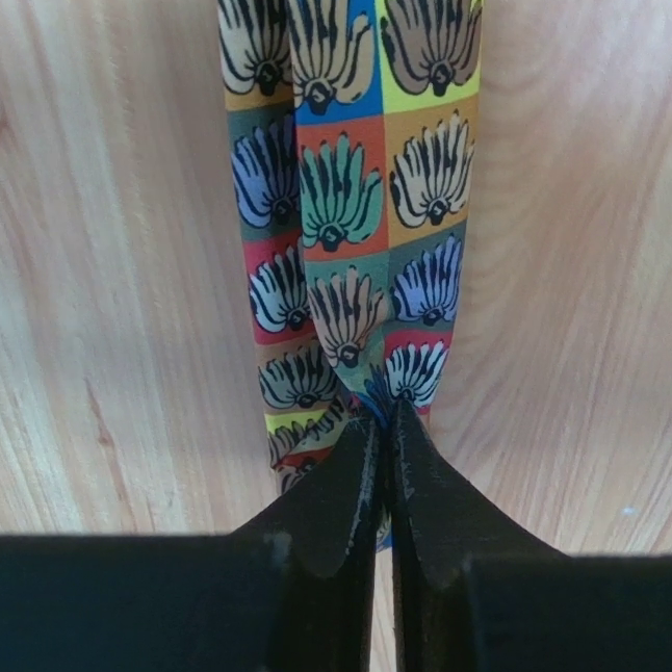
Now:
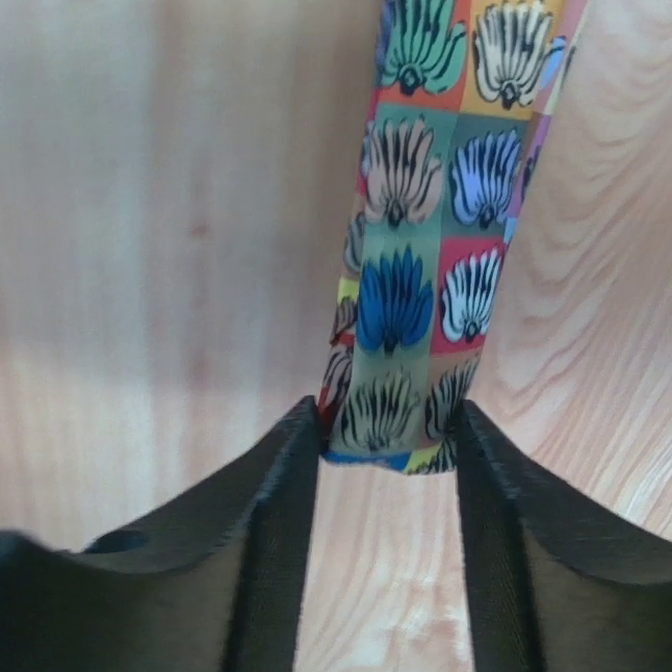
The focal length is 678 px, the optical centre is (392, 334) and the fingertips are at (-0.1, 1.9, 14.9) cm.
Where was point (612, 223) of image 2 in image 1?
[484, 405]
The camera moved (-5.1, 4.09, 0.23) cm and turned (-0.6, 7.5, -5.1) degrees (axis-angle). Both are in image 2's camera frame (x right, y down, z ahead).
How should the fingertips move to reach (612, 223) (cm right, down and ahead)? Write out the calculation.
In image 1: (484, 405)
Lens distortion: small
Without the rotation = (484, 405) rotated by (0.6, -7.5, 5.1) degrees = (388, 401)
Disparity in x = 388 - 612 = -224 px
Pixels from centre = 388 - 392 = -4 px
Depth = (focal length * move right - pixels from centre * move ahead) / disparity = (678 * (-5.1) - (-4) * 0.23) / (-224) = (-3457.8 - (-0.92)) / (-224) = -3456.88 / (-224) = 15.4 cm
Right of the camera = (x - centre x) * depth / focal length = (612 - 392) * 15.4 / 678 = 5.0 cm
Down from the camera = (y - centre y) * depth / focal length = (223 - 334) * 15.4 / 678 = -2.5 cm
From the fingertips = (right, down, depth) - fingertips = (5.0, -2.5, 15.4) - (-0.1, 1.9, 14.9) = (5.1, -4.4, 0.5) cm
Between the fingers? no
